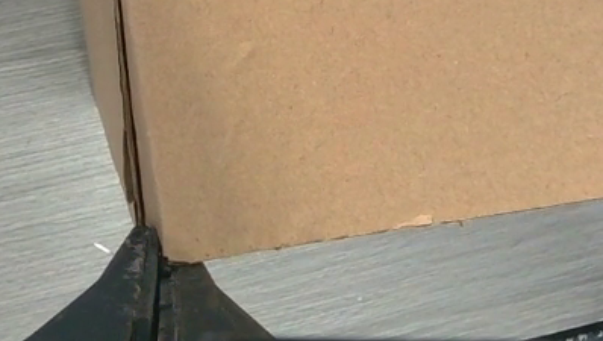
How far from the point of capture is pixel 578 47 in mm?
152

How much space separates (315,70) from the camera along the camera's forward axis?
13.4 cm

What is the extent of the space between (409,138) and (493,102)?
0.066 feet

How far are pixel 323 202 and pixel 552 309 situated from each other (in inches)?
14.00

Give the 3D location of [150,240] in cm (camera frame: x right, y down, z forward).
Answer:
(-3.1, 1.4, 13.3)

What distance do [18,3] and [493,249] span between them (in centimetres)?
30.0

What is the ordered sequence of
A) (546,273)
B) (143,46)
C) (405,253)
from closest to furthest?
(143,46) → (405,253) → (546,273)

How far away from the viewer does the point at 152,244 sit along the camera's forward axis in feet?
0.417

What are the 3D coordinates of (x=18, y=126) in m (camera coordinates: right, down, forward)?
(-0.136, -0.021, 0.296)

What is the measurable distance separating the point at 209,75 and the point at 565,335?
39.7 cm

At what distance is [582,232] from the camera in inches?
17.10

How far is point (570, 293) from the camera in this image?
44.6cm

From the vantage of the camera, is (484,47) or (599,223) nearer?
(484,47)

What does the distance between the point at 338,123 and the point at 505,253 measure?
31.1 cm

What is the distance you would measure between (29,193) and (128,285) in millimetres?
231

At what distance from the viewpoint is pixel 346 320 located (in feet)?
1.297

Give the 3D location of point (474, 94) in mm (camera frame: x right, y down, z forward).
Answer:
(34, -16, 144)

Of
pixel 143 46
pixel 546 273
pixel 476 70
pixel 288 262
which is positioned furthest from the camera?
pixel 546 273

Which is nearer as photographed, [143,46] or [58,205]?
[143,46]

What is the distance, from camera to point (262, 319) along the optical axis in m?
0.376

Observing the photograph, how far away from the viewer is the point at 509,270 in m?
0.425

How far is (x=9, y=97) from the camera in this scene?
291mm

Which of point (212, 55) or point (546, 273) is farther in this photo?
point (546, 273)
